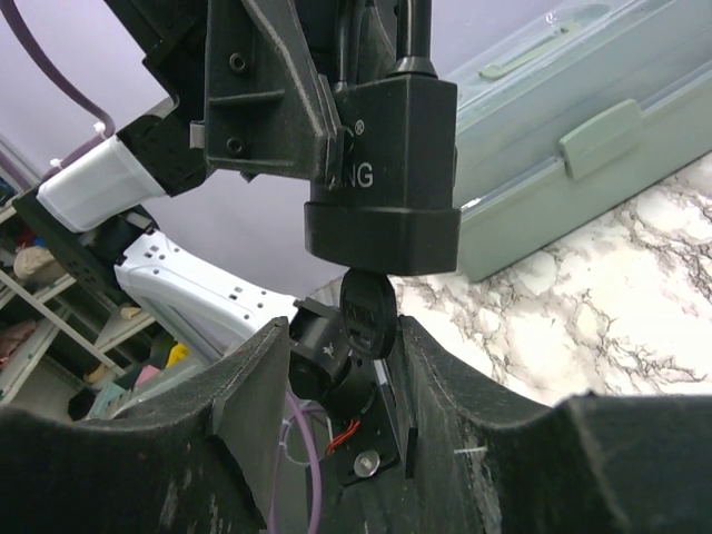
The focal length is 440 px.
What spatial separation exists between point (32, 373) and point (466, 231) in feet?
9.625

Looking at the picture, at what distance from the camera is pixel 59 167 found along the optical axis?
0.403 m

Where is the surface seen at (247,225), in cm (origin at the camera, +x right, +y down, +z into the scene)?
(-18.3, -7.3, 71.3)

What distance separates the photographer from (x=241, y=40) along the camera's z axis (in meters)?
0.159

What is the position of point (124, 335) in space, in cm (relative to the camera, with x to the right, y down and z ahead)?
(-130.0, 36.0, 239.0)

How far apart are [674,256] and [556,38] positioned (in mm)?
276

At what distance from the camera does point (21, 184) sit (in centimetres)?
58.6

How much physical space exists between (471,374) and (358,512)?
1.295 feet

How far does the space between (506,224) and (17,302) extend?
2911 millimetres

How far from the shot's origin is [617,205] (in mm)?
553

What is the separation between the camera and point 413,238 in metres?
0.108

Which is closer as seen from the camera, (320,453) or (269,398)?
(269,398)

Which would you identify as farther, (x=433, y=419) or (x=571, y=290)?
(x=571, y=290)

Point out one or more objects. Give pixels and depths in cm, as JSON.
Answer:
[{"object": "black padlock", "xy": [384, 167], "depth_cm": 10.8}, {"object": "black-headed key", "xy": [365, 312], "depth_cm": 13.7}]

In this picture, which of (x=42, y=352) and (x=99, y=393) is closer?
(x=42, y=352)

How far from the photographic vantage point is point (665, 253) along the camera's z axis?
464mm

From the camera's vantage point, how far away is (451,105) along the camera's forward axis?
10.7 cm

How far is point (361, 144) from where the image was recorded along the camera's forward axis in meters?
0.113
